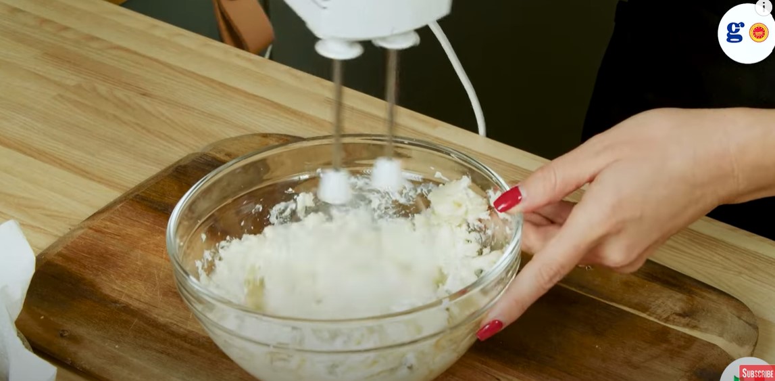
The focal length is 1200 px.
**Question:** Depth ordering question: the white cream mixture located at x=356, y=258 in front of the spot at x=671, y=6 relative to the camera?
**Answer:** Yep

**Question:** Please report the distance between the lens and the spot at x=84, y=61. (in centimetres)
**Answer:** 105.7 centimetres

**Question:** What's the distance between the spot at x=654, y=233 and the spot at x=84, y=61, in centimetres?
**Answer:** 54.3 centimetres

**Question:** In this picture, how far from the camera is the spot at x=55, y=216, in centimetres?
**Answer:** 87.1 centimetres

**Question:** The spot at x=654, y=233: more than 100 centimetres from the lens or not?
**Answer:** Nope

